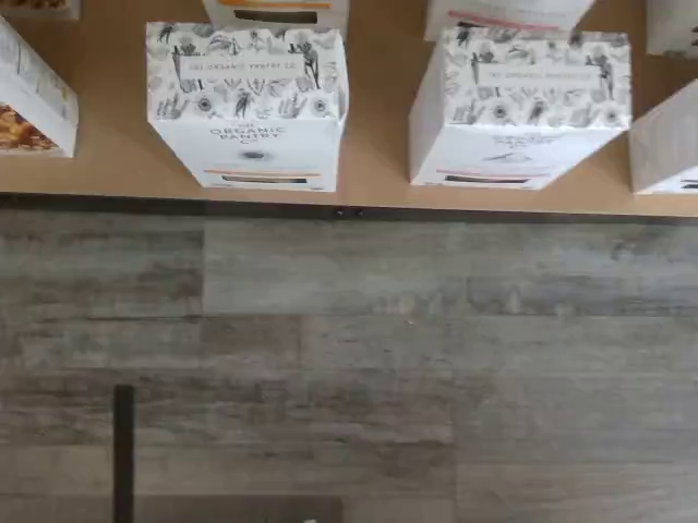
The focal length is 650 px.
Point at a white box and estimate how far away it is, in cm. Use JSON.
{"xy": [249, 104], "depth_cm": 41.0}
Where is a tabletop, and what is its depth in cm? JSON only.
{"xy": [382, 180], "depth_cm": 59.6}
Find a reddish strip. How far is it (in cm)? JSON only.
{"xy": [468, 173], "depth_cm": 53.9}
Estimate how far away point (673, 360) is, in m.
0.661
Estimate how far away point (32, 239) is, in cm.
64.8
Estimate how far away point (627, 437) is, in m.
0.650
